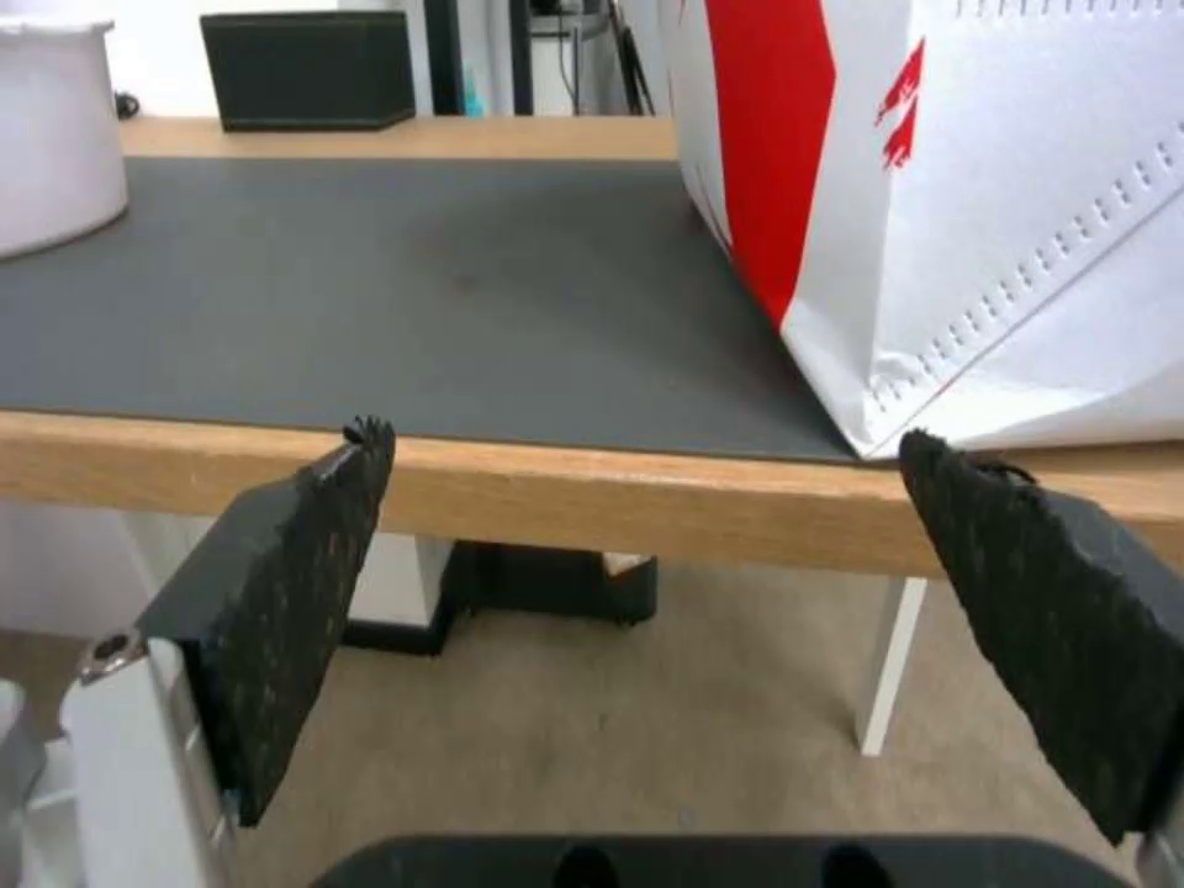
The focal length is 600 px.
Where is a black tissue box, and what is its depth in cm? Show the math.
Location: (290, 69)
Endpoints: (212, 72), (411, 70)
Apparent size = √((411 − 212)² + (72 − 70)²) = 199 px
Real size ≈ 22.9 cm
Depth = focal length × real size ÷ apparent size = 600 × 22.9 ÷ 199 = 69.0 cm
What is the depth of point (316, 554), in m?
0.095
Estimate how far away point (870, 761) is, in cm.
104.6
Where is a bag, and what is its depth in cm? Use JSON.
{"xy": [935, 183], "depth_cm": 18.0}
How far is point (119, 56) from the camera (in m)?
0.838
